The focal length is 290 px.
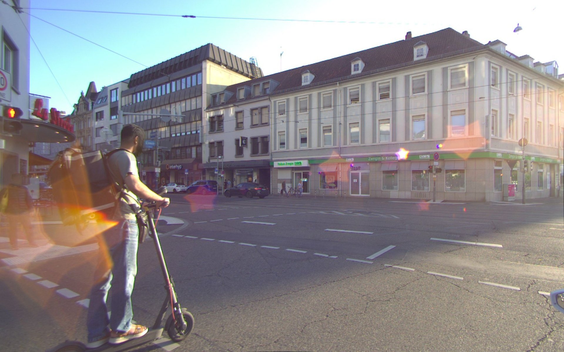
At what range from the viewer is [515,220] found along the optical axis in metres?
9.97

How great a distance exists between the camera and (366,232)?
26.4 feet

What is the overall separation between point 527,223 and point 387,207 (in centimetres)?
604

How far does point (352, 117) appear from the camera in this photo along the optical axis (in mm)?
28272

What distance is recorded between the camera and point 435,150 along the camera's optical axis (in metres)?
22.2

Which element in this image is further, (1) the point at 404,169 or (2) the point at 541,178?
(2) the point at 541,178

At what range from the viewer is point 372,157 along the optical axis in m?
26.6

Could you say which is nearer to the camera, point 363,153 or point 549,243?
point 549,243

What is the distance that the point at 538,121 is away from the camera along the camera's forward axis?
1105 inches

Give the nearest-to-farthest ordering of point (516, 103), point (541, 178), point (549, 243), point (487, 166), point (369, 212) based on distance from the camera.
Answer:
point (549, 243)
point (369, 212)
point (487, 166)
point (516, 103)
point (541, 178)

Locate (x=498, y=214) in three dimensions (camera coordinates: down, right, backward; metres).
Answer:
(1.44, 8.79, -11.87)

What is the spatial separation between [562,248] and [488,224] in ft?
10.5

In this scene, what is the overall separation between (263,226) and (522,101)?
28.9 metres

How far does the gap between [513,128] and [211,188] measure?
100 ft

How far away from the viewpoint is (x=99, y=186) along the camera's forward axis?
2209mm

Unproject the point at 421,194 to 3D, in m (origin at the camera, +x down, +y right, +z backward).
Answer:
(1.36, 11.70, -24.71)

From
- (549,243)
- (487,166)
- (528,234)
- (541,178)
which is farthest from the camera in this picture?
(541,178)

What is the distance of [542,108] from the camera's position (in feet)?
93.2

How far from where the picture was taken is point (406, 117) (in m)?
25.5

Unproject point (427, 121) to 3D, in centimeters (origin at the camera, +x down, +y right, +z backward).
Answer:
(-463, 1216, -2445)

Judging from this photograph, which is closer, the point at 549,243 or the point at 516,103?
the point at 549,243

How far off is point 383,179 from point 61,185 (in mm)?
26710

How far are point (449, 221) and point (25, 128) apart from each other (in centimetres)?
1519
